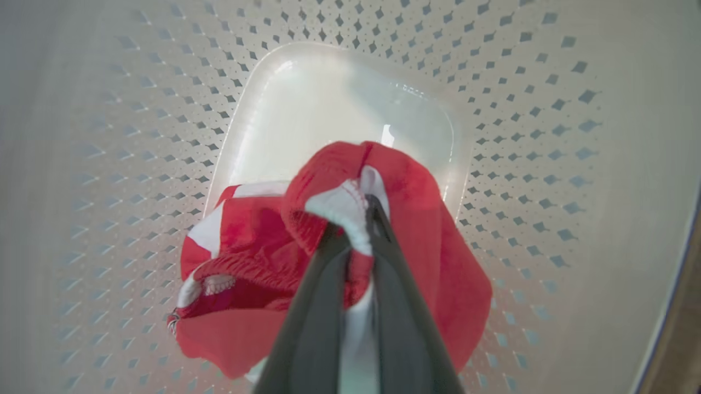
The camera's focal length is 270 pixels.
Query: Find which of the basket @ (520, 164) and the spot at (543, 287) lies farther from the camera. Reply in plain English.
Result: The basket @ (520, 164), I'd say.
Query: Along the viewing direction, how far away is the spot at (485, 36)? Reply in plain English.
Result: I'd estimate 5.6 inches.
Query: What is the depth value of the spot at (91, 377)? Reply in plain English.
Result: 4.7 inches from the camera.
Query: Which is nearer to the camera, would you say: the spot at (214, 47) or the spot at (158, 57)? Reply in plain English.
Result: The spot at (158, 57), I think.
Query: What's the depth of the spot at (115, 336) in this frame? Reply in plain English.
Result: 5.2 inches.
Query: From the camera, how far is the spot at (188, 36)? Reply in plain English.
Result: It's 4.8 inches away.
